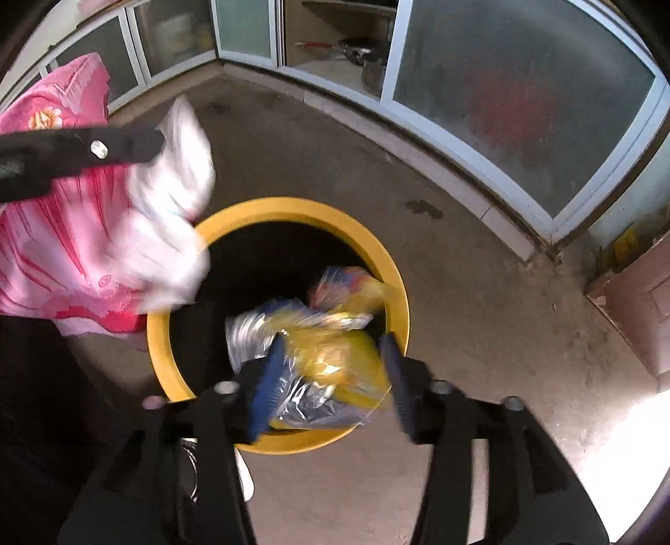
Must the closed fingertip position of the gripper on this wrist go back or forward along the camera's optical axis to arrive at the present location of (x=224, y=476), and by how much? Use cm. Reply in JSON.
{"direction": "back", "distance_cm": 8.9}

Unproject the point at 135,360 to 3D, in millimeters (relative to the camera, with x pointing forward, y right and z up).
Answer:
(429, -452, -199)

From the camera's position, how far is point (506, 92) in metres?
0.354

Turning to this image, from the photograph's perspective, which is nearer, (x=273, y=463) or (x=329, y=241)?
(x=329, y=241)

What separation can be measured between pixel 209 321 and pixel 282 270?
0.131 m

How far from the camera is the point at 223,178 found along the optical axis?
67.3 cm

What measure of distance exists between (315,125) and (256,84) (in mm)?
542

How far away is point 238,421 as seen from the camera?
0.065 metres

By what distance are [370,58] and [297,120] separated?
351 millimetres

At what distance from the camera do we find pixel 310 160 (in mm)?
713

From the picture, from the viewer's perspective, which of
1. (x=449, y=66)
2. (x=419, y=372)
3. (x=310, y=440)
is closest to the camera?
(x=419, y=372)

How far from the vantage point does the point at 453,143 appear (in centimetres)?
54.7

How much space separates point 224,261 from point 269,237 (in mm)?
66

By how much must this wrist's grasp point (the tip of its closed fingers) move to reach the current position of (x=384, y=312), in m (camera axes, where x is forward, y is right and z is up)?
(0.128, 0.049, -0.005)

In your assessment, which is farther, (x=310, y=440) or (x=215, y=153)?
(x=215, y=153)

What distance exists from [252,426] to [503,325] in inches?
25.01

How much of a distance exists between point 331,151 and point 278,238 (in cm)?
53.0

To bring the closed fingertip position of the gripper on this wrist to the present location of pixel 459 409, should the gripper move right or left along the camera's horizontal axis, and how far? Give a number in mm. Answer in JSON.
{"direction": "right", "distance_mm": 36}

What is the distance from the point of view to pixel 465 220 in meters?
0.646

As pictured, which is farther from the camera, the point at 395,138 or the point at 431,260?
the point at 395,138

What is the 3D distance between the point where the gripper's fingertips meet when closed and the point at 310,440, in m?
0.124

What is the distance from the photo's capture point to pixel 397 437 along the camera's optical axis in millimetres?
418

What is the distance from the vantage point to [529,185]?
456mm

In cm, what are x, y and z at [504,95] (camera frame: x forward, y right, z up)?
(36.3, 36.3, 38.0)

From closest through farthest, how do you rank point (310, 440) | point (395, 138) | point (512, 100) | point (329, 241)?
point (310, 440) → point (329, 241) → point (512, 100) → point (395, 138)

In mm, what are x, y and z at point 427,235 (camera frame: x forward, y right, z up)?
(617, 233, 93)

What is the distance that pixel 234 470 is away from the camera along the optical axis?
46 mm
